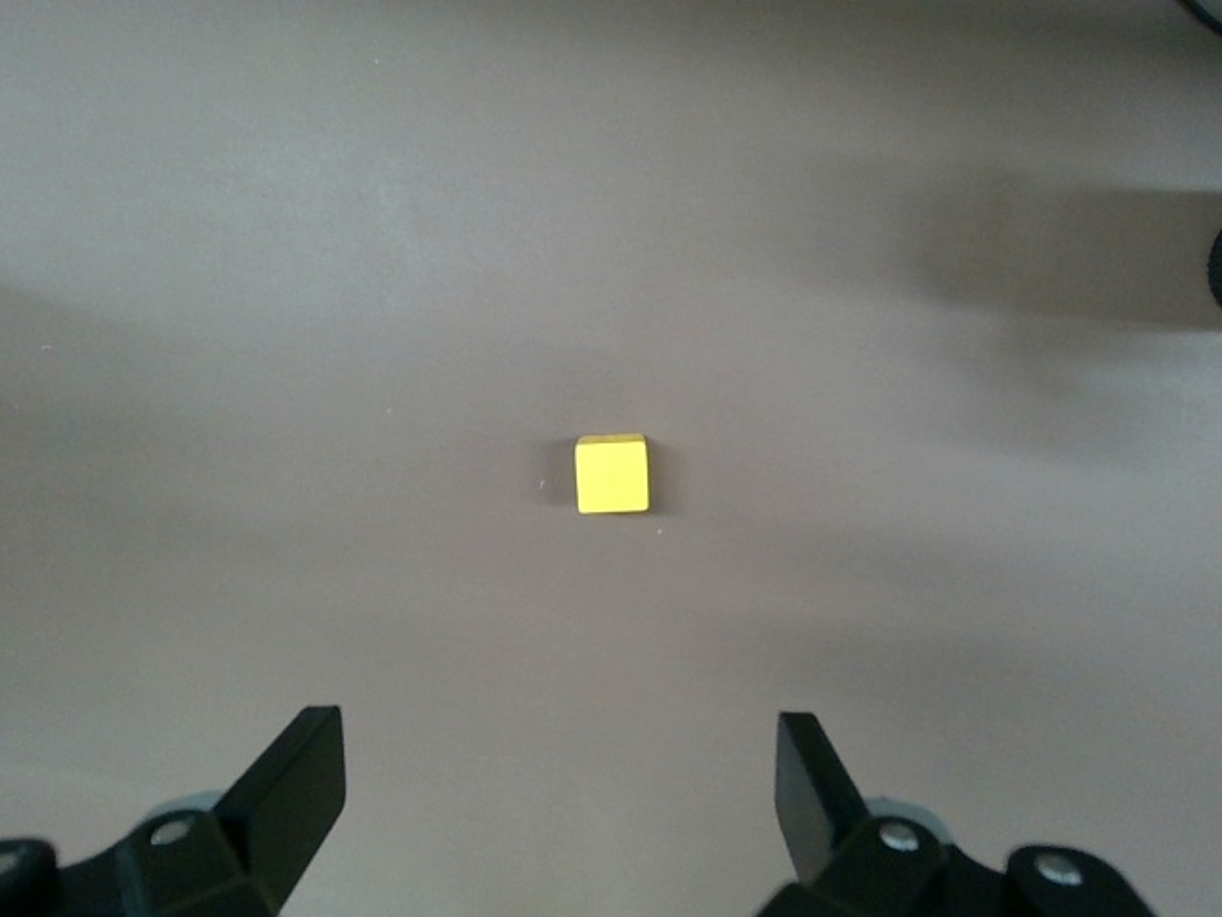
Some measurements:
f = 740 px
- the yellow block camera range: 0.521 m.
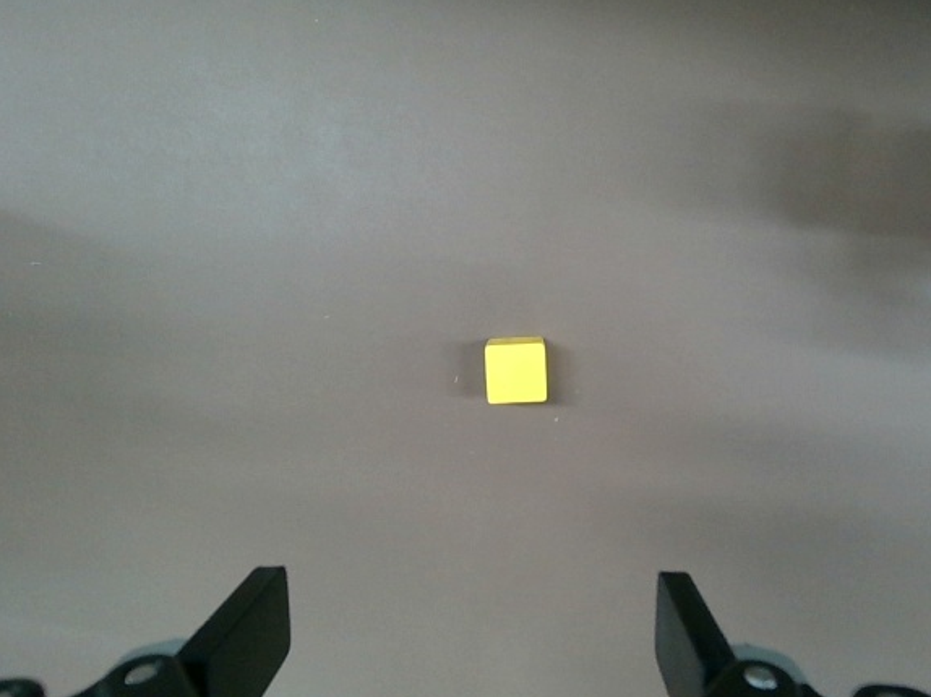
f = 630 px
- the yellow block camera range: 0.521 m.
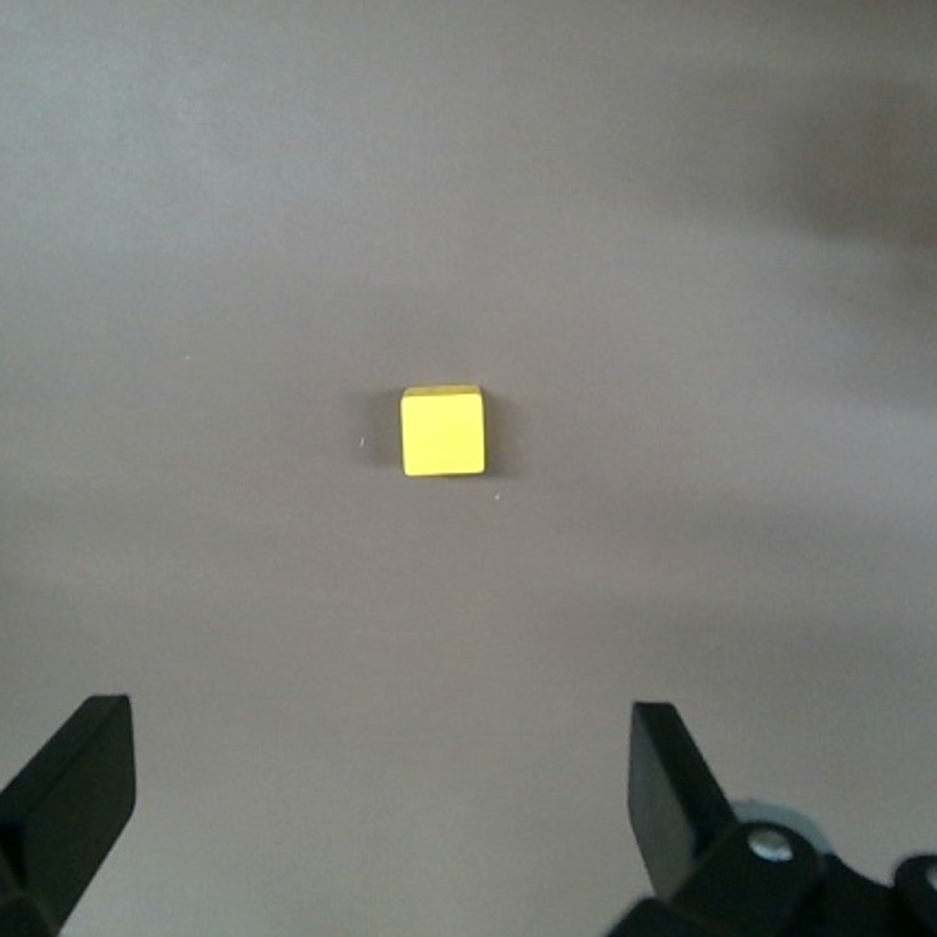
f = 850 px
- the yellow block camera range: 0.521 m.
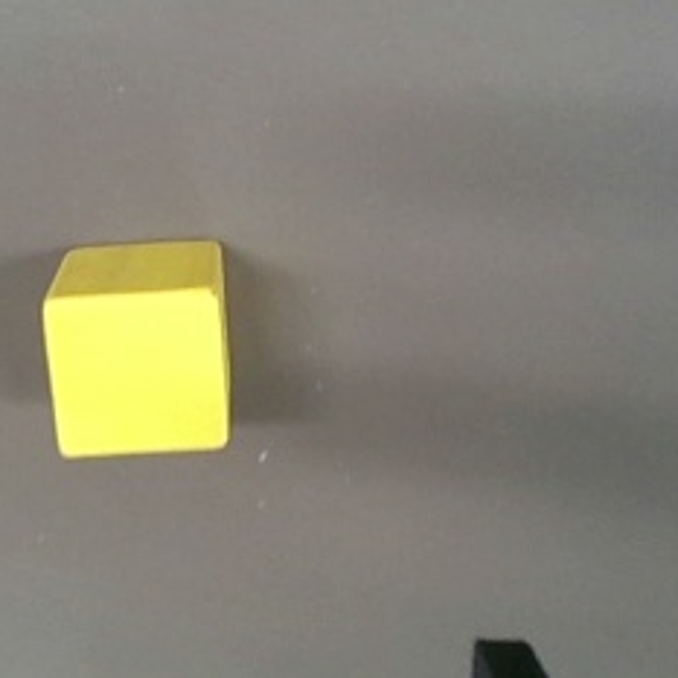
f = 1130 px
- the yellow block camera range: 0.314 m.
